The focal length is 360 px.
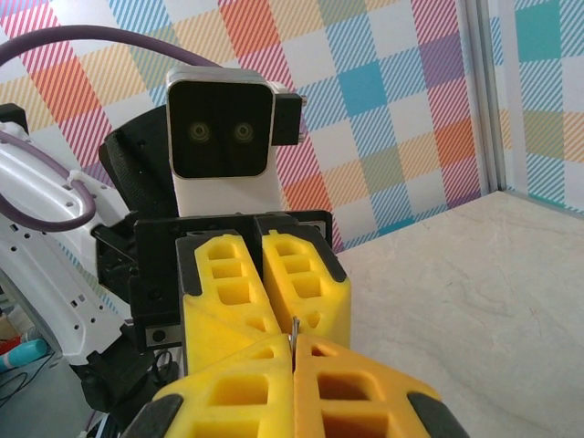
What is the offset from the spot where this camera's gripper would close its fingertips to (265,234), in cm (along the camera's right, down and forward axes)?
(-1.1, -2.9, 5.7)

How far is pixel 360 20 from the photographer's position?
675 millimetres

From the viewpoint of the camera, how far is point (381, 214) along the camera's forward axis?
81.6 centimetres

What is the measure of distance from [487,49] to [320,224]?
0.725 metres

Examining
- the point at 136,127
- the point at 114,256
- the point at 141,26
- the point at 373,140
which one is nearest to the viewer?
the point at 136,127

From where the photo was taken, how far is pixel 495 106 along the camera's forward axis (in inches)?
29.30

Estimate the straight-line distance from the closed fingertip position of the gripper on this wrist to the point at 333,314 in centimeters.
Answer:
2.1

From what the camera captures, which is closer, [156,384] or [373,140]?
[156,384]

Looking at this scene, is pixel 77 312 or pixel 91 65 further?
pixel 91 65

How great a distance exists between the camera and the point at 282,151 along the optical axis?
73.0 cm

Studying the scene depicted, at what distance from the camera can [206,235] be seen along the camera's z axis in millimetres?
148

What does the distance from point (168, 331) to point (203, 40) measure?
612mm

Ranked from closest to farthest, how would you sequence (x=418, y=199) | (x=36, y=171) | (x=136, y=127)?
1. (x=136, y=127)
2. (x=36, y=171)
3. (x=418, y=199)

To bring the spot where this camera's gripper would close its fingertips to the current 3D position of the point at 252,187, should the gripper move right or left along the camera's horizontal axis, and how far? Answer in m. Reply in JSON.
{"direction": "left", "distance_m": 0.018}

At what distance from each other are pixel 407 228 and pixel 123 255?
24.27 inches

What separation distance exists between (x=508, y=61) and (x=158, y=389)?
32.32 inches

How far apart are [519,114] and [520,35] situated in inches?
5.70

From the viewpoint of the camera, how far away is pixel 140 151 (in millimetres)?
211

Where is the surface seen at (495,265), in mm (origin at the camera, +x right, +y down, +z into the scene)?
(326, 72, 560)

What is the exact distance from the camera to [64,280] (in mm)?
419

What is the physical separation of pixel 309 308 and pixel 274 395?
47mm

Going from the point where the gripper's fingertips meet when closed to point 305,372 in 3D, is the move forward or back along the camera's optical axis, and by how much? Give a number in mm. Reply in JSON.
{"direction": "back", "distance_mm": 22}

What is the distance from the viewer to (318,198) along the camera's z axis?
775 mm

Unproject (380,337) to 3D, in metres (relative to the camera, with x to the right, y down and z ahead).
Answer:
(0.132, 0.166, 0.506)

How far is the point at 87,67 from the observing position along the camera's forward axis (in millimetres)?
628

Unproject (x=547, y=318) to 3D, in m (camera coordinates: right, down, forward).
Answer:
(0.324, 0.122, 0.442)

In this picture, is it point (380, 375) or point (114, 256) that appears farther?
point (114, 256)
